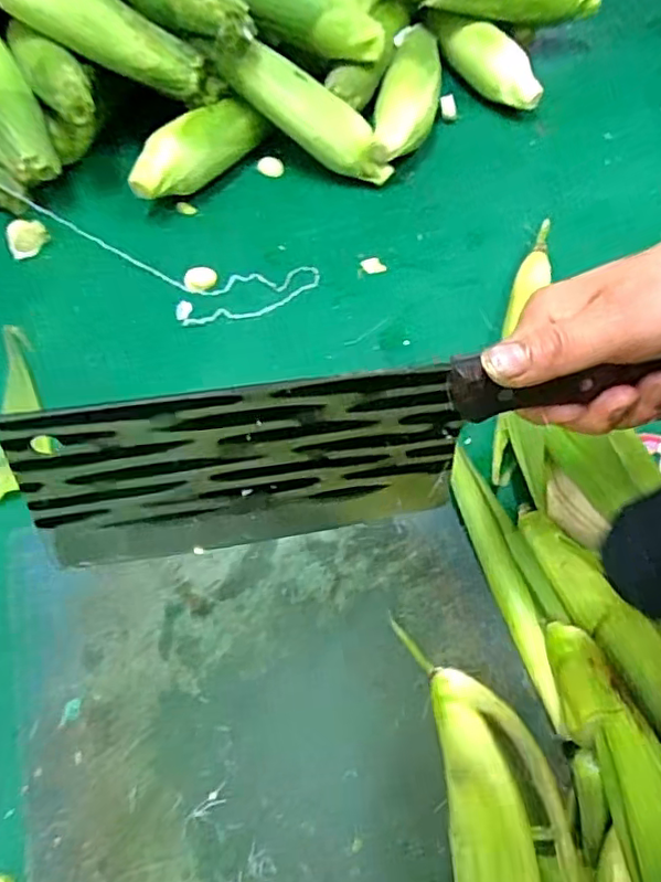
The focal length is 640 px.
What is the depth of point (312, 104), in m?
0.613
